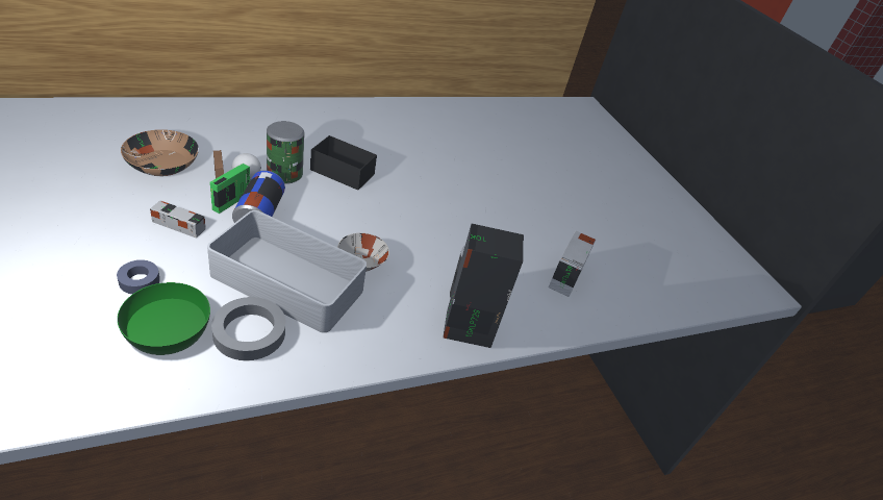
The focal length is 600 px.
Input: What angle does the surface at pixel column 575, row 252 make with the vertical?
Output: About 90 degrees
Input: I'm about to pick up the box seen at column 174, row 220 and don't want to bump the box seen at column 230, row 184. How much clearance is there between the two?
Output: About 49 millimeters
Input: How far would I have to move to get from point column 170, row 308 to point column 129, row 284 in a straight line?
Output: About 76 millimeters
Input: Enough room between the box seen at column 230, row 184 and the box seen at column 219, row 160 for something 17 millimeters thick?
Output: Yes
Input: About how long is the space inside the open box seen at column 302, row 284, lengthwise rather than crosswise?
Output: About 233 millimeters
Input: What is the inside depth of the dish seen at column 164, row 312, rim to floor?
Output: About 29 millimeters
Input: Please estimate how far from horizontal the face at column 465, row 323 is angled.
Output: About 90 degrees
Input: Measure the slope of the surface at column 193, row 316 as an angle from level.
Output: About 0 degrees
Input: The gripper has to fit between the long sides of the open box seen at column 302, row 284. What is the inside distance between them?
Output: About 121 millimeters
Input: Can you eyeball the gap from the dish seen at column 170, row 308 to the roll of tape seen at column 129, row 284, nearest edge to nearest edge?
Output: About 21 millimeters
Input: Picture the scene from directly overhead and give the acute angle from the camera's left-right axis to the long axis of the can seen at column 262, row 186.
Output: About 85 degrees
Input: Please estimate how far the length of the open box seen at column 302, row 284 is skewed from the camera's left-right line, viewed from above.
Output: About 25 degrees
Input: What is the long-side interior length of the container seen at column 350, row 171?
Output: About 116 millimeters
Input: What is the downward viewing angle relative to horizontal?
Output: About 41 degrees
